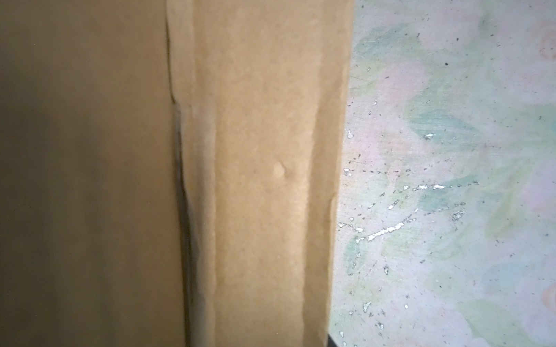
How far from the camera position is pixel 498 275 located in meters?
0.209

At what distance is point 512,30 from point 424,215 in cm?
14.7

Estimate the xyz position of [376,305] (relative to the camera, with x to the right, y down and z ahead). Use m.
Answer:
(0.091, 0.116, 0.217)

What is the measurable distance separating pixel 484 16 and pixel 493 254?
0.588ft

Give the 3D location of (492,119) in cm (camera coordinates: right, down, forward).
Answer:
(17.1, -3.9, 21.2)

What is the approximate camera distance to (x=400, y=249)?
0.709ft

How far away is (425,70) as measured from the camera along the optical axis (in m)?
0.217

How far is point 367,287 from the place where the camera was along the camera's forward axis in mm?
218

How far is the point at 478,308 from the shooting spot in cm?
21.0

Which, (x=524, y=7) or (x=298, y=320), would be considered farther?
(x=524, y=7)

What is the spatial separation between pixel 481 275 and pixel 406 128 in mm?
133

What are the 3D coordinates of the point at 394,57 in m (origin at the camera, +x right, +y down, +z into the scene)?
(0.097, -0.091, 0.219)

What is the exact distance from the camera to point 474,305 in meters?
0.210

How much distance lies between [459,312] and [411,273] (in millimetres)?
50

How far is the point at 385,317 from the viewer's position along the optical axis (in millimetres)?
216

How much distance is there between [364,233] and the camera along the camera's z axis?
0.219m

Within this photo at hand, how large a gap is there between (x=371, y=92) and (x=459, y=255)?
0.499 ft

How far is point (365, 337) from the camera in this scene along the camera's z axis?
217 millimetres

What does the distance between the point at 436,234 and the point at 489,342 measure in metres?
0.097

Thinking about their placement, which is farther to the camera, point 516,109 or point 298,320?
point 516,109
